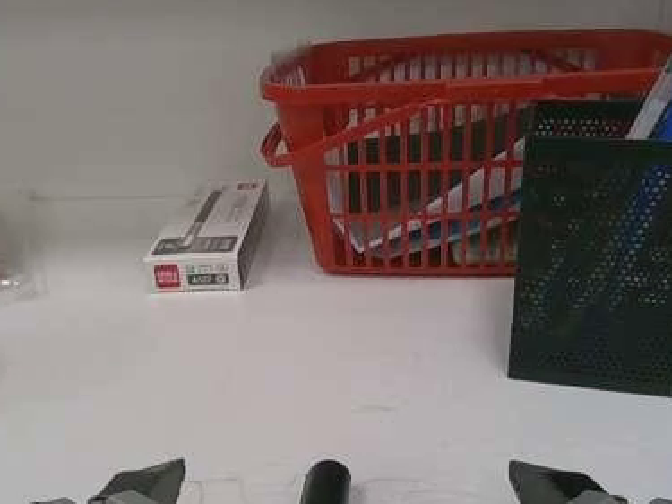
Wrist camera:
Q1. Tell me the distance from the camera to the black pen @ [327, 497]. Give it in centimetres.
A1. About 23.0 centimetres.

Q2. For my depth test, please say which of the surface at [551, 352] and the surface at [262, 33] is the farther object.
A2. The surface at [262, 33].

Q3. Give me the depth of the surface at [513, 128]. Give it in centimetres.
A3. About 36.3 centimetres.

